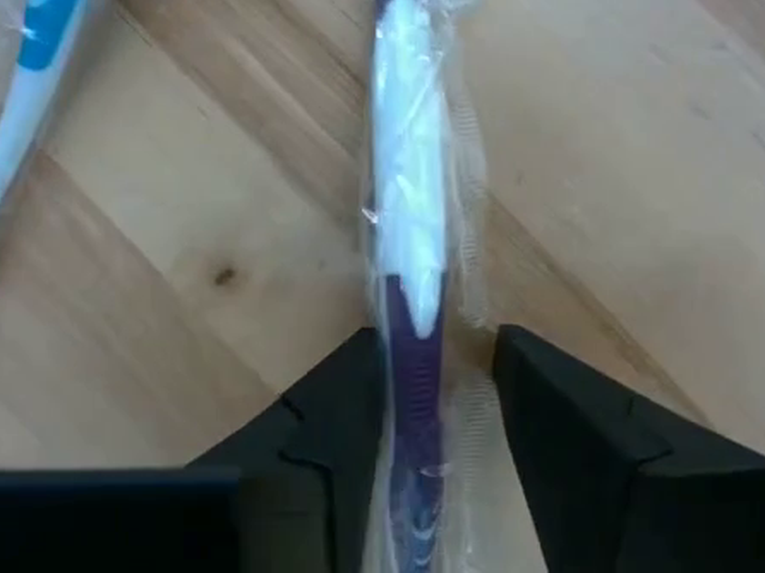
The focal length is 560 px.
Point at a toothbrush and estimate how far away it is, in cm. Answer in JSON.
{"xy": [409, 95], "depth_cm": 9.6}
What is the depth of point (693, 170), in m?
0.101
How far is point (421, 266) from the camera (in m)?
0.094
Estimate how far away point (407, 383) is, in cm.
9.6
